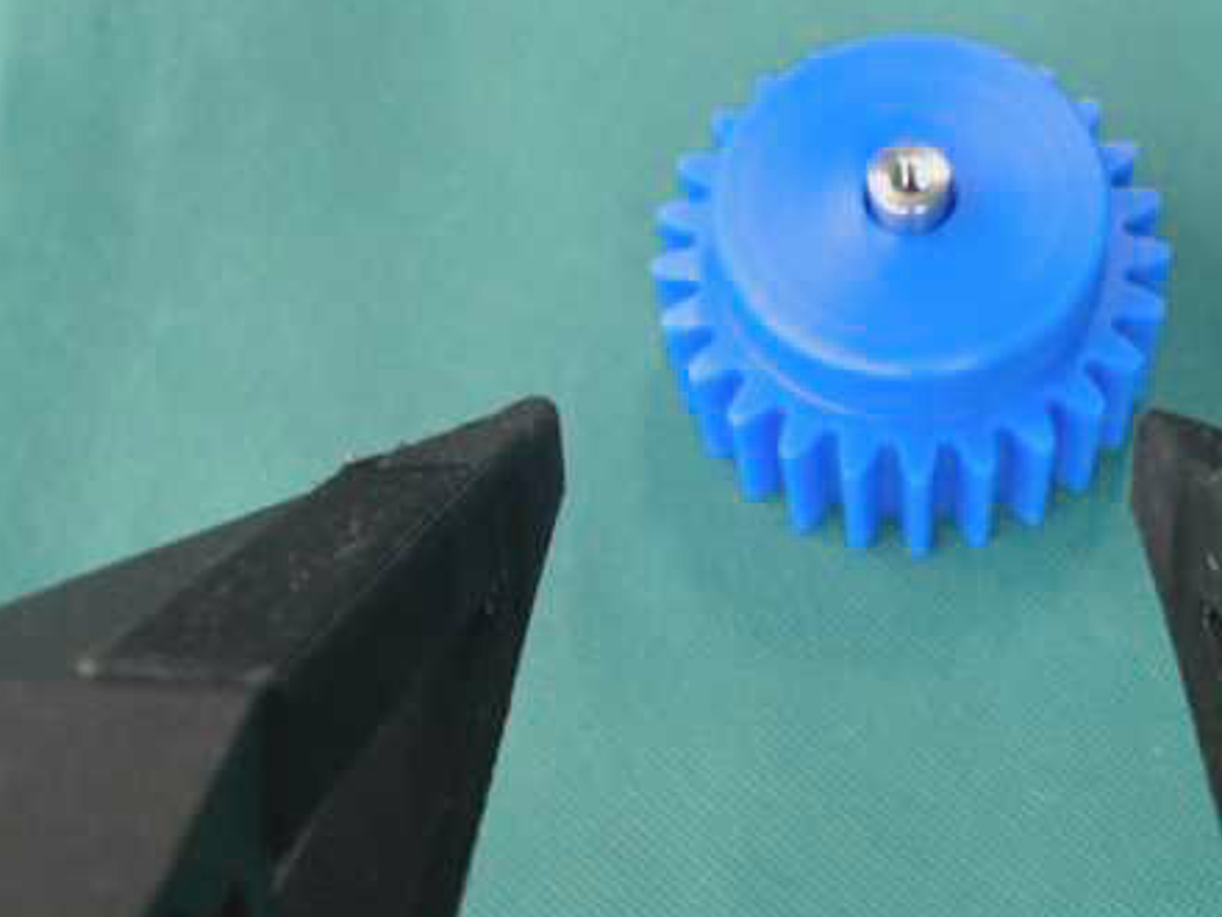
required jaw opening for the shaft @ (912, 184) = 1.3 cm
the medium gear @ (912, 301) physical width = 7.9 cm
3D dist the medium gear @ (912, 301) to the shaft @ (912, 184) = 1.7 cm
